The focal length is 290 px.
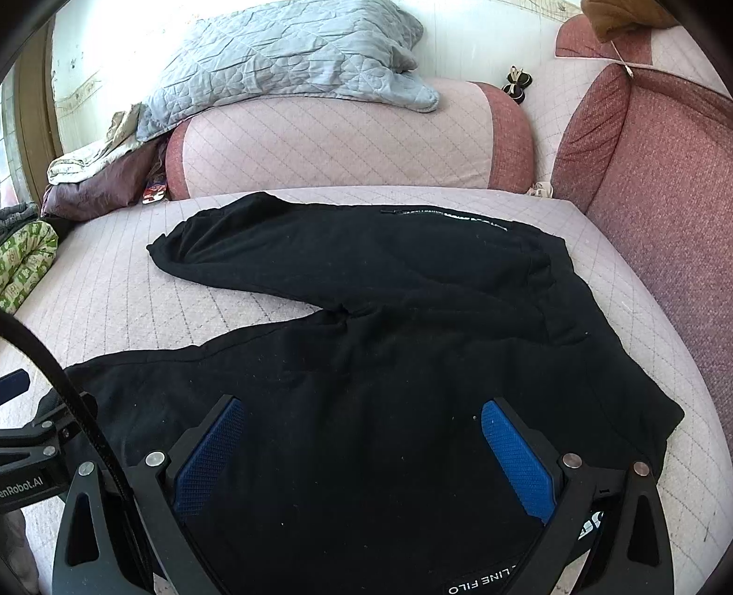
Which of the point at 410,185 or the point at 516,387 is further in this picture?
the point at 410,185

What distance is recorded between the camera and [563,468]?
0.196ft

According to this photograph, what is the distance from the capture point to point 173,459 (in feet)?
0.21

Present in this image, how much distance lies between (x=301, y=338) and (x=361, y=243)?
0.14 metres

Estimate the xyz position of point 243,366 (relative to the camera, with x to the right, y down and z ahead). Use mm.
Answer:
(-90, 50, 194)

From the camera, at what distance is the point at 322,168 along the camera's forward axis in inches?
20.17

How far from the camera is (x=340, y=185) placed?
20.74 inches

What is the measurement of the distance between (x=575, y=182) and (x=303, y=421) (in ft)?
2.15

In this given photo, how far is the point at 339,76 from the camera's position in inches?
15.86

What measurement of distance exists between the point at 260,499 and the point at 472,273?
24.9 centimetres

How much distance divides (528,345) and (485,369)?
0.05 m

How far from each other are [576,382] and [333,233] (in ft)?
0.94

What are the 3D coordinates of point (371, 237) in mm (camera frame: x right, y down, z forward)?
(5, -67, 318)

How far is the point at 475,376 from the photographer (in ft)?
0.59

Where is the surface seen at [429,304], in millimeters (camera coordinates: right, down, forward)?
(52, 6, 233)

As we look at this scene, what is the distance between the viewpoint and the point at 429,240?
0.30m

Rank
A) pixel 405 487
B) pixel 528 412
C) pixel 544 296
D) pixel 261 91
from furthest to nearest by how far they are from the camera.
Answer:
pixel 261 91, pixel 544 296, pixel 528 412, pixel 405 487

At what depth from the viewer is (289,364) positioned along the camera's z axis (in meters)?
0.19

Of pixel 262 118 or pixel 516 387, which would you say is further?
pixel 262 118

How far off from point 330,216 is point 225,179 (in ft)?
1.10

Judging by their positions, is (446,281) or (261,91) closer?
(446,281)

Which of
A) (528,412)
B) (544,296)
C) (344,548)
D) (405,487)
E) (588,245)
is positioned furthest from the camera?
(588,245)

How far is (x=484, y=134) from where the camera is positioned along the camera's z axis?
451 mm
